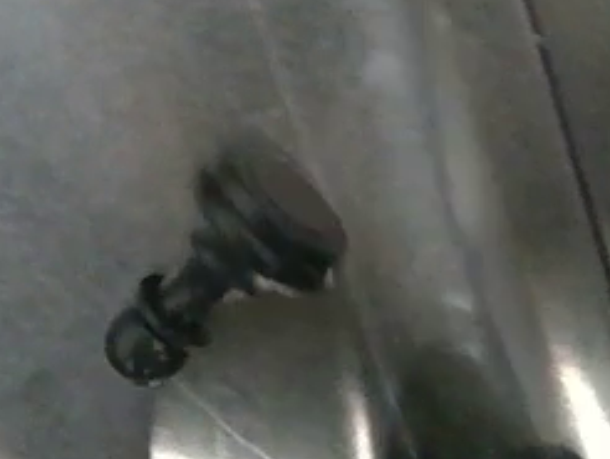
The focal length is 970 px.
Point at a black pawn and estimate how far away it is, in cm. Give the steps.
Location: (269, 229)
Endpoints: (106, 345), (315, 189)
Apparent size = √((315 - 106)² + (345 - 189)²) = 261 px
Actual size ≈ 2.6 cm
Depth = focal length · actual size / apparent size = 970 · 2.6 / 261 = 9.7 cm
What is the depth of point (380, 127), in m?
0.097
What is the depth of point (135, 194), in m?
0.095
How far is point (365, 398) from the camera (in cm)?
10.3
